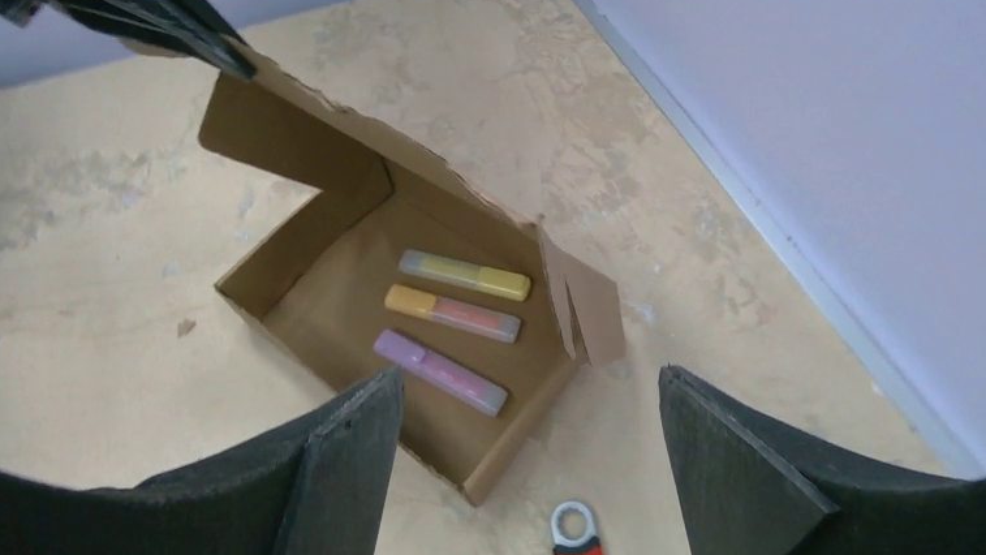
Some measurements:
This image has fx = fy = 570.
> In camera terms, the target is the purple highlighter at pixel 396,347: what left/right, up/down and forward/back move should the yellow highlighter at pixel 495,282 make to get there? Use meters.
left: 0.079 meters; down: 0.052 meters; back: 0.033 meters
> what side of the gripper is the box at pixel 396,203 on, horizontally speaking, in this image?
left
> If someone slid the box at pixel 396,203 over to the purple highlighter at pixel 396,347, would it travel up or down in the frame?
down
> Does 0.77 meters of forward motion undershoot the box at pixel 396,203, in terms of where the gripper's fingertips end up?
nope
